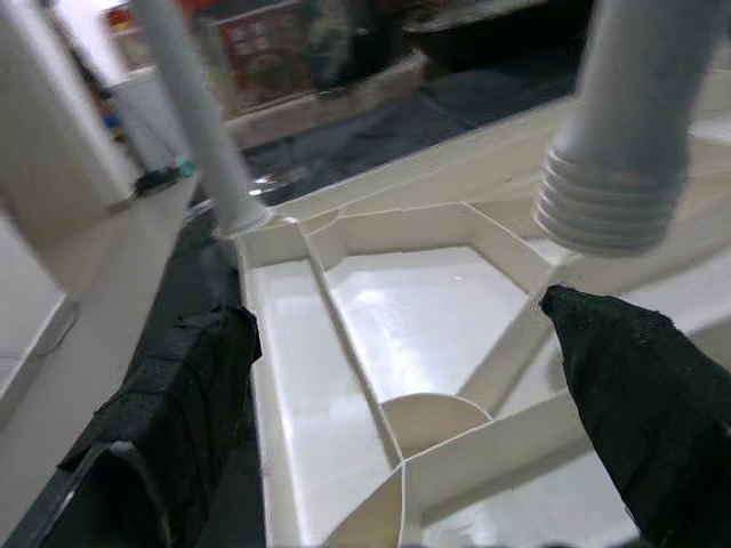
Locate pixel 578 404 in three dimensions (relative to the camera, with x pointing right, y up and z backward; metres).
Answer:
(0.042, -0.026, -0.093)

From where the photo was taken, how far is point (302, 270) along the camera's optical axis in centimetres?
36.0

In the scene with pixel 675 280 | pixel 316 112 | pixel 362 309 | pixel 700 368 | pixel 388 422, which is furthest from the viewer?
pixel 316 112

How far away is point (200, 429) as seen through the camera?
74 millimetres

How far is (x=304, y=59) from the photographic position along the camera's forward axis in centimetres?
100.2

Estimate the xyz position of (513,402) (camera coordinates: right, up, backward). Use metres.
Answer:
(0.066, -0.058, -0.212)

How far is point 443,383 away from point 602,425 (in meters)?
0.15

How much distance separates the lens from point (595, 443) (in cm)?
8.7

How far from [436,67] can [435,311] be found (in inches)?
30.43

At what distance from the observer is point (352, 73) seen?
1.01 m

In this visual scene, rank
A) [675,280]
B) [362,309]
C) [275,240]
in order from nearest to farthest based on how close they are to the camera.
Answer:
[675,280]
[362,309]
[275,240]

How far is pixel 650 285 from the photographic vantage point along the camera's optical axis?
0.782 feet

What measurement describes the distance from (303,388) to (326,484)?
0.06 m

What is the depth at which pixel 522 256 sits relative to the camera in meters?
0.28

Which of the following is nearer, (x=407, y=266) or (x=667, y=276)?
(x=667, y=276)

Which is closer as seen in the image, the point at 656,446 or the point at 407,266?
the point at 656,446

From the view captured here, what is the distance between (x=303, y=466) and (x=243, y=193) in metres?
0.26

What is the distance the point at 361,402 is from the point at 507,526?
0.09 meters

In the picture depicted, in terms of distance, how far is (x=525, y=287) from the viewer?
0.28 metres

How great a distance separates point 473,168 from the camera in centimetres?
37.5

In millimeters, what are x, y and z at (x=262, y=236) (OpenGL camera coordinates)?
(-90, 33, -386)

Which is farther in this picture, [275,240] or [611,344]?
[275,240]

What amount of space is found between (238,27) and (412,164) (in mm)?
760
